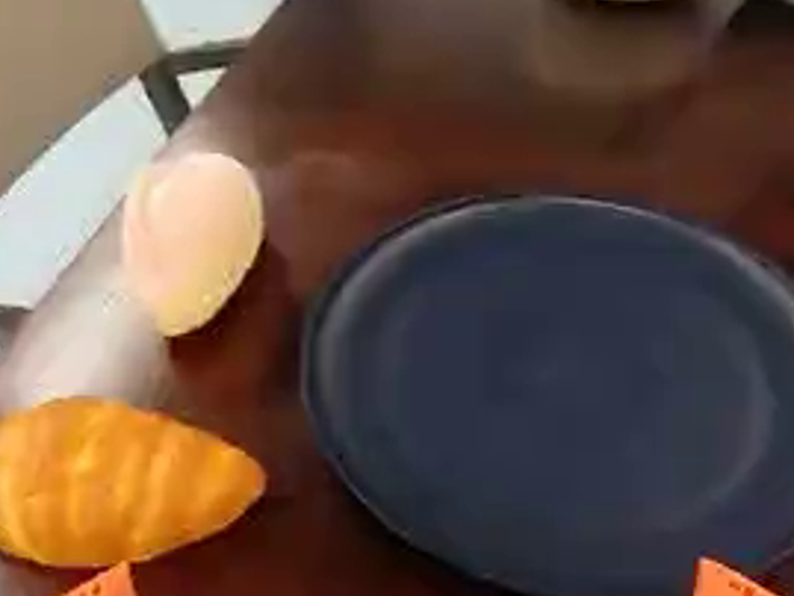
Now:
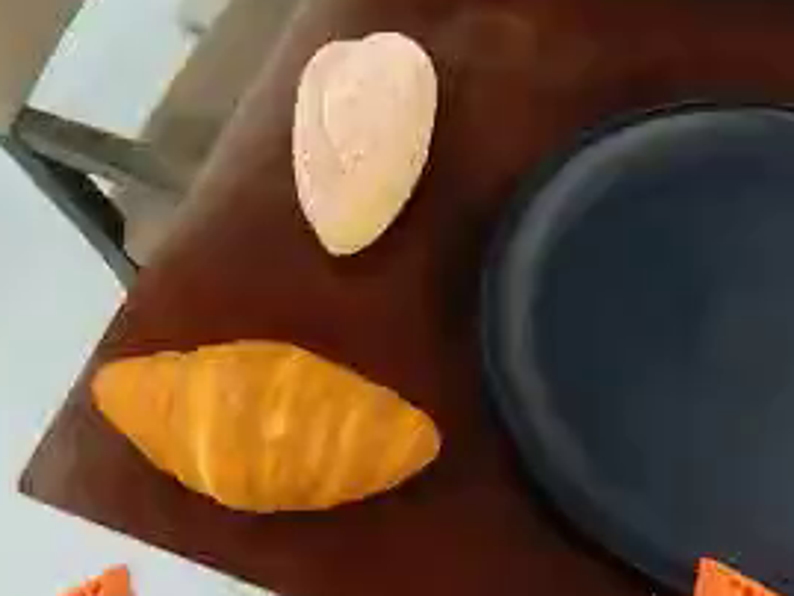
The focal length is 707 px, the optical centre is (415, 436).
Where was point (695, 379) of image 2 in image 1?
[514, 407]
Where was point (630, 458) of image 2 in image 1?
[456, 480]
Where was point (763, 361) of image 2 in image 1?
[575, 387]
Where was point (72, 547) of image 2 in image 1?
out of view
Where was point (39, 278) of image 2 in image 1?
out of view
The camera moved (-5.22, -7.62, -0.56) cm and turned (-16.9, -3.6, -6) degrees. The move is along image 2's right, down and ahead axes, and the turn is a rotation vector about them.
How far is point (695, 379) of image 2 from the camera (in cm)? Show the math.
Match in image 1: (514, 407)
Lens distortion: small
Without the rotation = (514, 407) rotated by (16.9, 3.6, 6) degrees = (581, 202)
Disparity in y = 202 - 379 = -177 px
Pixels from centre = 202 - 436 = -234 px
Depth = (focal length × move down - pixels from centre × move ahead) / disparity = (707 × (-7.62) - (-234) × (-0.56)) / (-177) = (-5387.34 - 131.04) / (-177) = -5518.38 / (-177) = 31.2 cm
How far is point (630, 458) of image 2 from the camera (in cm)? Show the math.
Match in image 1: (456, 480)
Lens distortion: small
Without the rotation = (456, 480) rotated by (16.9, 3.6, 6) degrees = (509, 275)
Disparity in y = 275 - 458 = -183 px
Pixels from centre = 275 - 436 = -161 px
Depth = (focal length × move down - pixels from centre × move ahead) / disparity = (707 × (-7.62) - (-161) × (-0.56)) / (-183) = (-5387.34 - 90.16) / (-183) = -5477.5 / (-183) = 29.9 cm
